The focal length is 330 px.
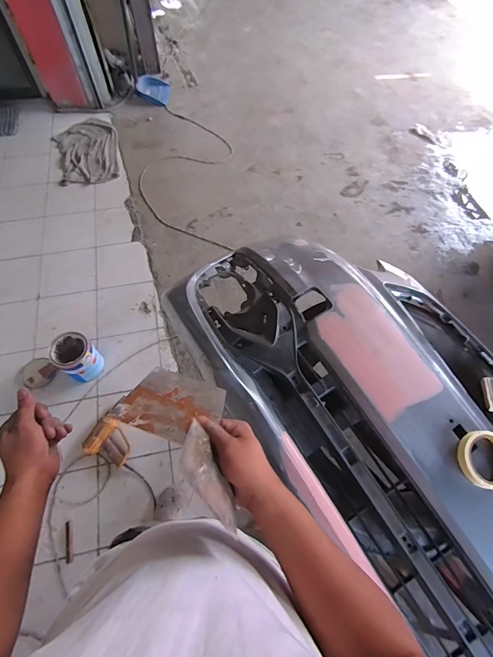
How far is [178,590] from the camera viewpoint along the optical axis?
312mm

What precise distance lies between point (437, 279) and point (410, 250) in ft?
0.906

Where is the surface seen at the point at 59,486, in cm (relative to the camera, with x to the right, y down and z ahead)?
(-78.1, 65.6, 136.6)

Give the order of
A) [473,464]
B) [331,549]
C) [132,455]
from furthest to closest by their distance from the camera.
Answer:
[132,455], [473,464], [331,549]

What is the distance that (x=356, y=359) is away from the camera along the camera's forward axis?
65.9 centimetres

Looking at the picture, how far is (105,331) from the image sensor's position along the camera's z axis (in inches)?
67.96

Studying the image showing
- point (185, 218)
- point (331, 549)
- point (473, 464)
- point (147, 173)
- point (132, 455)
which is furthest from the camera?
point (147, 173)

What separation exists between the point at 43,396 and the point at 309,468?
1.469 meters

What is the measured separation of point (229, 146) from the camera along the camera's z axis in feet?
8.283

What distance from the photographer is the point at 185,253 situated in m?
2.005

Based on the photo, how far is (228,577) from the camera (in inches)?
13.25

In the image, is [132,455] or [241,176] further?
[241,176]

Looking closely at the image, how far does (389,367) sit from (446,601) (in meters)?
0.396

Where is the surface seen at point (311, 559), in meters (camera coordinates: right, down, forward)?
(0.071, 0.253, 0.359)

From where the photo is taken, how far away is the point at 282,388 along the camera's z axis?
67.0 centimetres

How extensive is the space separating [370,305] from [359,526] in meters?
0.434

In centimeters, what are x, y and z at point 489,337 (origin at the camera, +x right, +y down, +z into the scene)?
(148.5, 5.8, 200.0)

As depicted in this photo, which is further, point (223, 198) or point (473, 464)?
point (223, 198)

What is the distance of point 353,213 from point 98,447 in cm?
203.4

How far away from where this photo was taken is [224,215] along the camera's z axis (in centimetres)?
213.9

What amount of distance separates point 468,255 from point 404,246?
375mm

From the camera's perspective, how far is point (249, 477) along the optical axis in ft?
1.268

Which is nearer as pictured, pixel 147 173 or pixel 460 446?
pixel 460 446
